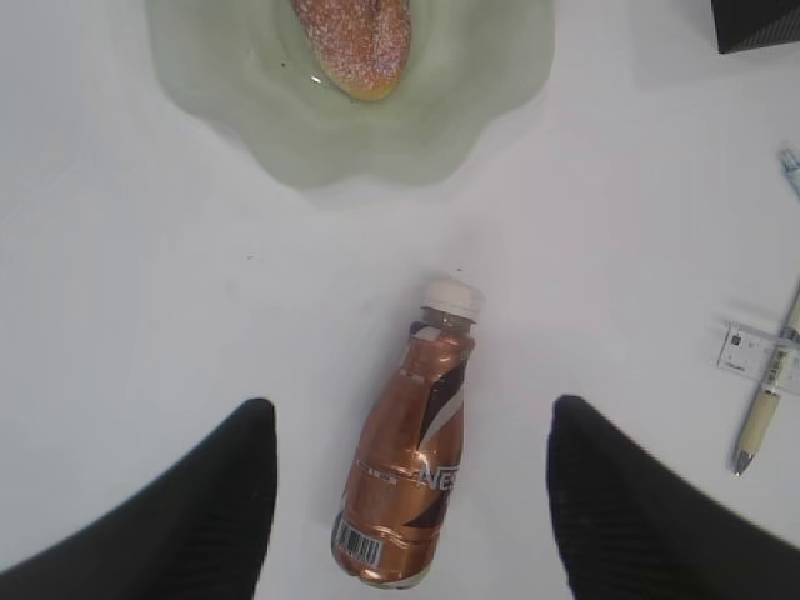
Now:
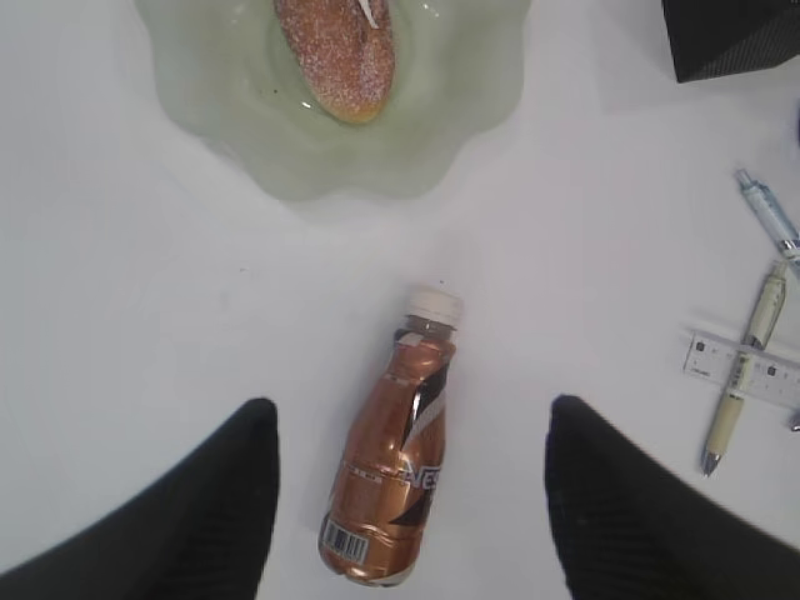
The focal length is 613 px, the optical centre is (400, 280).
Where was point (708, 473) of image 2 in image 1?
[740, 471]
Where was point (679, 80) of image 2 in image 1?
[721, 51]
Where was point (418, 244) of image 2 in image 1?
[435, 230]
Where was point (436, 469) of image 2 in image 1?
[454, 469]
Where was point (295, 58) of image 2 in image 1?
[304, 29]
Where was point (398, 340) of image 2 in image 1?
[414, 334]
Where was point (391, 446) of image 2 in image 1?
[407, 446]
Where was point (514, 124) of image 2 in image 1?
[540, 100]
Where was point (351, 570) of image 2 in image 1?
[365, 572]
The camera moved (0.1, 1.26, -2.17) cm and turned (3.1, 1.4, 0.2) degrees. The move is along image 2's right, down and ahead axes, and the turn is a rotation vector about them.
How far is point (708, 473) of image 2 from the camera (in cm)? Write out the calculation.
Same point in image 1: (740, 471)
Lens distortion: small
Without the rotation = (740, 471) rotated by (-3.1, -1.4, -0.2) degrees = (727, 504)
Shift in y = 504 - 473 = 31 px
Pixels from centre = 504 - 280 = 224 px
Depth = (focal length · move down - pixels from centre · move ahead) / shift = (613 · 1.26 - 224 · (-2.17)) / 31 = (772.38 - (-486.08)) / 31 = 1258.46 / 31 = 40.6 cm
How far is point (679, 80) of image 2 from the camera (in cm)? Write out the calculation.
Same point in image 1: (721, 51)
Lens distortion: small
Without the rotation = (721, 51) rotated by (-3.1, -1.4, -0.2) degrees = (696, 90)
Shift in x = 696 - 679 = 17 px
Pixels from centre = 696 - 400 = 296 px
Depth = (focal length · move right - pixels from centre · move ahead) / shift = (613 · 0.1 - 296 · (-2.17)) / 17 = (61.3 - (-642.32)) / 17 = 703.62 / 17 = 41.4 cm
